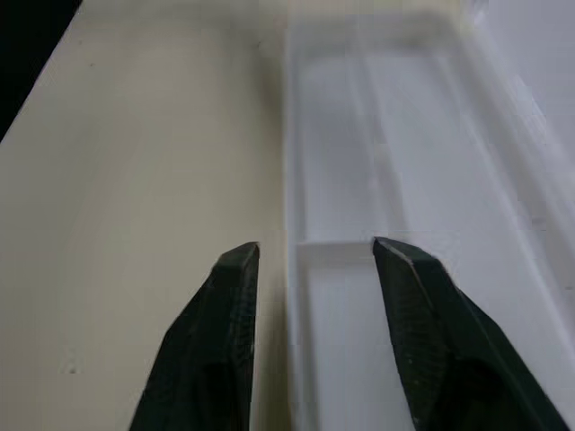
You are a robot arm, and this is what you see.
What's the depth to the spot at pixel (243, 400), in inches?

2.7in

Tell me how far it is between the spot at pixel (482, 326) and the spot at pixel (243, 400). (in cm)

4.6cm

